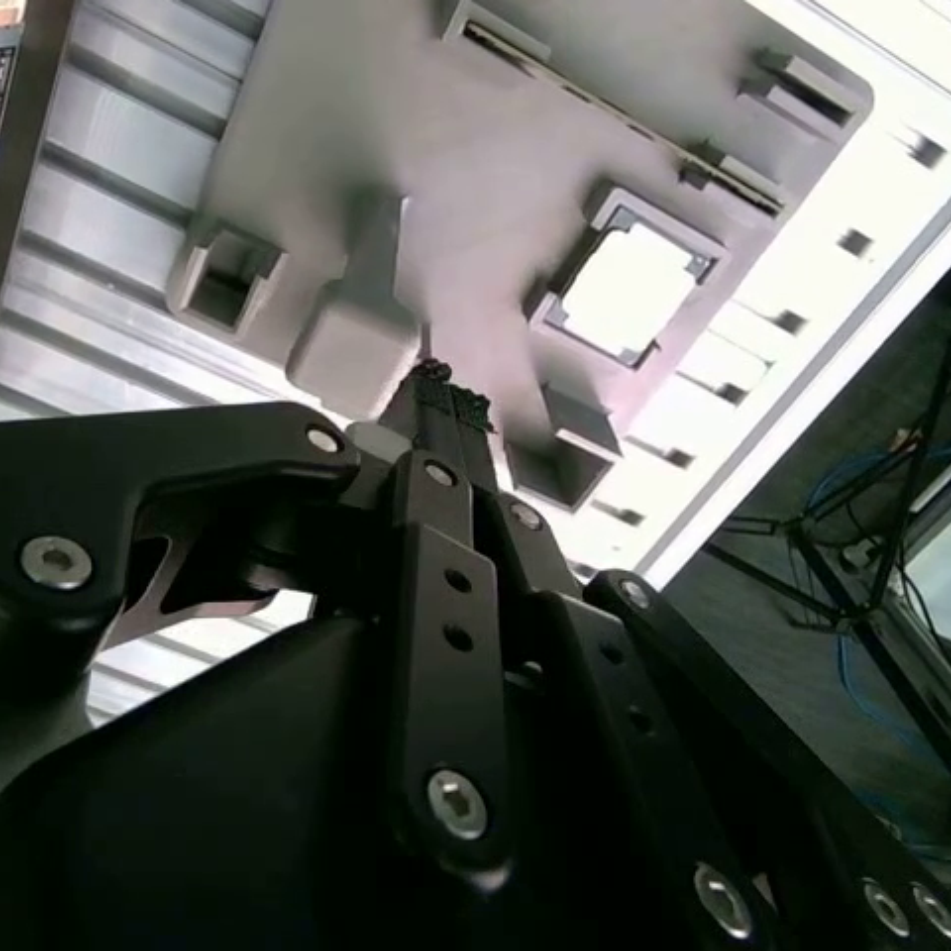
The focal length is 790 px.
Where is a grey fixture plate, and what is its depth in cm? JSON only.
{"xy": [357, 104], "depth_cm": 30.2}
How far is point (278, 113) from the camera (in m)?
0.305
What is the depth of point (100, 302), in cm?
35.4
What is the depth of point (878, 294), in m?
0.339
